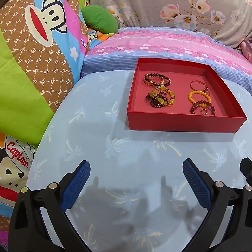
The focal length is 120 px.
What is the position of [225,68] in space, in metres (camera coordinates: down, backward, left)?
(-0.242, -0.319, -0.403)

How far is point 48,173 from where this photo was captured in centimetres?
18.3

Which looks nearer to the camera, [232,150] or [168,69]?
[232,150]

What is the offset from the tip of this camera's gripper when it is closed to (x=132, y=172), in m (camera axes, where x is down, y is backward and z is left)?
(0.037, -0.045, 0.000)

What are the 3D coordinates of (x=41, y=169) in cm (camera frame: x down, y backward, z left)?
(8.8, -18.8, 17.6)

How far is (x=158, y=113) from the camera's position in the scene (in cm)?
17.5

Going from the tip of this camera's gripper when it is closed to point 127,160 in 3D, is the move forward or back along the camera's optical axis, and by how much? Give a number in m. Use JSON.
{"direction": "forward", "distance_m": 0.058}

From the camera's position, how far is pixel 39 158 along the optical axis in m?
0.203

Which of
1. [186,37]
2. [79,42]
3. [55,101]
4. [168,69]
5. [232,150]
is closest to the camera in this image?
[232,150]

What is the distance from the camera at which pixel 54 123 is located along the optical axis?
0.858ft

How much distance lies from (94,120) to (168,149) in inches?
6.30

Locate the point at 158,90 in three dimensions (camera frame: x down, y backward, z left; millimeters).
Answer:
(-92, -287, -81)

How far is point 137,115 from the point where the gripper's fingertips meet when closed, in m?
0.078

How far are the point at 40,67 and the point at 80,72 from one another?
0.194 metres

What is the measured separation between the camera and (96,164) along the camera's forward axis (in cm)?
19.0

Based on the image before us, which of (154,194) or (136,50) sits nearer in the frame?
(154,194)

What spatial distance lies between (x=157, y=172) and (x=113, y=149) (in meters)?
0.085

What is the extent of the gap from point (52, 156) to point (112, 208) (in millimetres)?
154

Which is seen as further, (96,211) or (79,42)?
(79,42)

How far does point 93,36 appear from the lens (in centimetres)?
53.6

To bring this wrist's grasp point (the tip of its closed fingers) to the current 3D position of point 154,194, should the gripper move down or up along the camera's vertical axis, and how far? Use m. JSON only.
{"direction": "down", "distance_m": 0.065}

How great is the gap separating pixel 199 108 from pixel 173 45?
1.421 ft

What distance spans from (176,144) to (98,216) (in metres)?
0.175

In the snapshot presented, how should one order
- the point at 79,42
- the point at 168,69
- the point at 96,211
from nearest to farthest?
1. the point at 96,211
2. the point at 168,69
3. the point at 79,42

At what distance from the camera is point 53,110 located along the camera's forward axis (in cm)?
29.2

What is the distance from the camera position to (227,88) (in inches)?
8.11

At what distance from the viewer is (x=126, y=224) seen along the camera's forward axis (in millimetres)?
126
